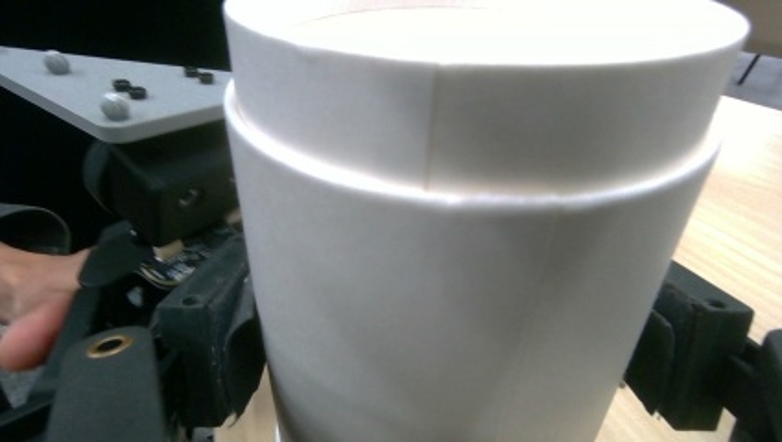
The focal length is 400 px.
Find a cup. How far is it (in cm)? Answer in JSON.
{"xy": [480, 229], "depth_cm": 4.1}
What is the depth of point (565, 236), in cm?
4.2
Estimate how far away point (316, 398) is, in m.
0.062
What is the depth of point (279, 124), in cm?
4.5
